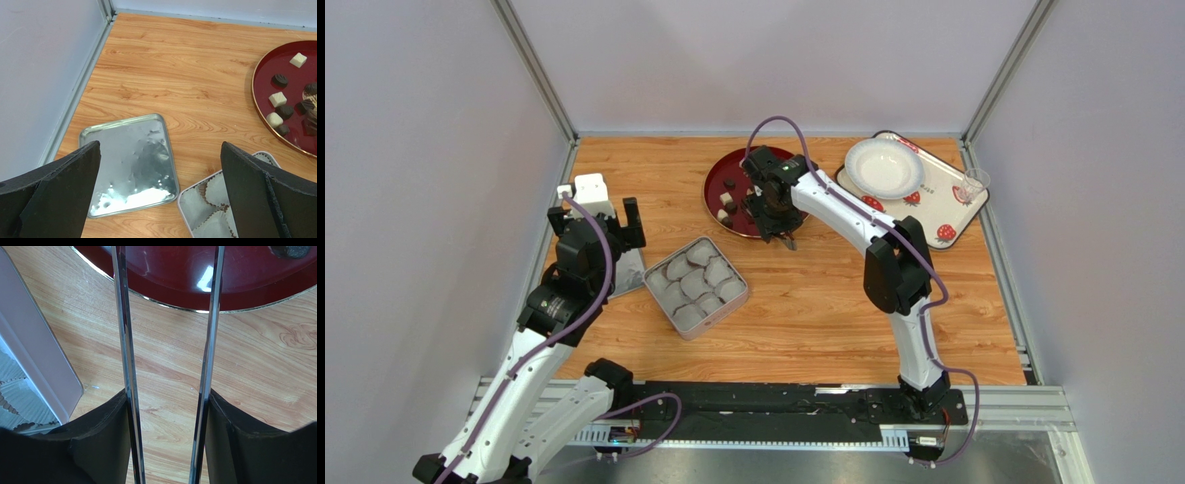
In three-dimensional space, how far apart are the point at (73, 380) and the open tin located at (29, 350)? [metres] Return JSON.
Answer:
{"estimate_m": 0.066}
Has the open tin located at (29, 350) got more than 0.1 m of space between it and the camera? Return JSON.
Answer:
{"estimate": true}
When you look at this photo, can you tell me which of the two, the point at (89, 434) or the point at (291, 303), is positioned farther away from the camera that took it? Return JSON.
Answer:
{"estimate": "point at (291, 303)"}
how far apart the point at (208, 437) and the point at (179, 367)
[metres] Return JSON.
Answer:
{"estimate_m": 0.138}
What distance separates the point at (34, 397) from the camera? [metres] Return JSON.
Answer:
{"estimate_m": 0.239}
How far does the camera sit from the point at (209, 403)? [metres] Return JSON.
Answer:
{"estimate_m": 0.105}
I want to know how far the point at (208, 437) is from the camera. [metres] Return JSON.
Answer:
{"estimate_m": 0.106}
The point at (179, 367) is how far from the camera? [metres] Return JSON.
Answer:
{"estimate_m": 0.240}
